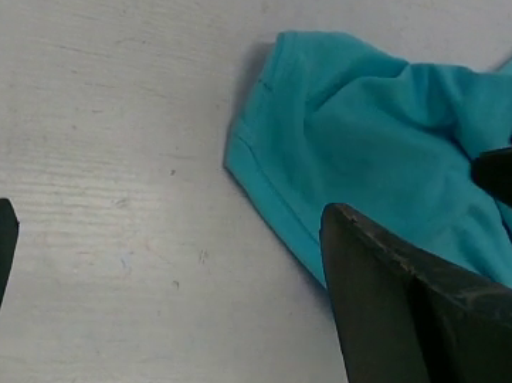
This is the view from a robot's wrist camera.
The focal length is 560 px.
[request] What lateral offset do the fingertips have to make up to be aligned with the teal cloth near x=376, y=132?
(A) right 115 mm
(B) left 115 mm
[reply] A
[request] The teal cloth: how far in front of the fingers, along the direction the hand points?
(A) 67 mm
(B) 130 mm
(C) 252 mm
[reply] B
